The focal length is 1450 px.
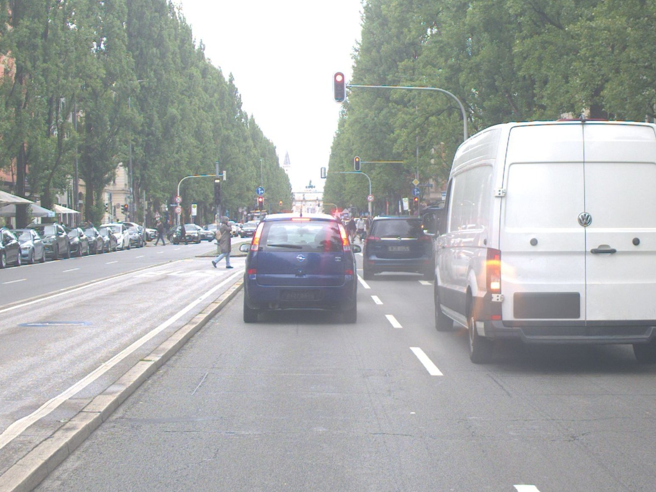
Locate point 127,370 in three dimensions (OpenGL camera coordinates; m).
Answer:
(-1.91, -1.17, -13.80)

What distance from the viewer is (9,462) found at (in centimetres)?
852

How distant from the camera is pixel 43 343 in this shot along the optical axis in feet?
54.3

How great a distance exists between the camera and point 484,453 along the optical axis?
9.54 metres

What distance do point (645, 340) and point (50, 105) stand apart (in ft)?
220

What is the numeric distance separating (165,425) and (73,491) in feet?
8.29

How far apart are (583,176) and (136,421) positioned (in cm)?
547

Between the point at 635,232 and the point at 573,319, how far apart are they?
104 centimetres

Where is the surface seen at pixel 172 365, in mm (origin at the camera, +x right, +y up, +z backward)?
(-1571, -1204, -14706)

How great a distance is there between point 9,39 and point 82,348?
58.6 m

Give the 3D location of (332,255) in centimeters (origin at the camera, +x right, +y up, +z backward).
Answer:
(6, -13, -2082)

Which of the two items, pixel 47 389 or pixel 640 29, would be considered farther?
pixel 640 29

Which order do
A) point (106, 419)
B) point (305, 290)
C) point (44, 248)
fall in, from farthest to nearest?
1. point (44, 248)
2. point (305, 290)
3. point (106, 419)

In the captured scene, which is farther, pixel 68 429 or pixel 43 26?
pixel 43 26

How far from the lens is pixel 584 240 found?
14.2 meters

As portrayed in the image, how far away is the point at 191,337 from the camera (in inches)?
693

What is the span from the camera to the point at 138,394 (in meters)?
12.2

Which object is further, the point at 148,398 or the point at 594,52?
the point at 594,52

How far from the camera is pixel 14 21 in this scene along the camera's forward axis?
7692cm

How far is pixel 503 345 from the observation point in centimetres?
1507

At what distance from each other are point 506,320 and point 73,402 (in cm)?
477

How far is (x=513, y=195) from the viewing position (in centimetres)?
1430

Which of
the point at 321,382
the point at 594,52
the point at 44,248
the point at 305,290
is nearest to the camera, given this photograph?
the point at 321,382
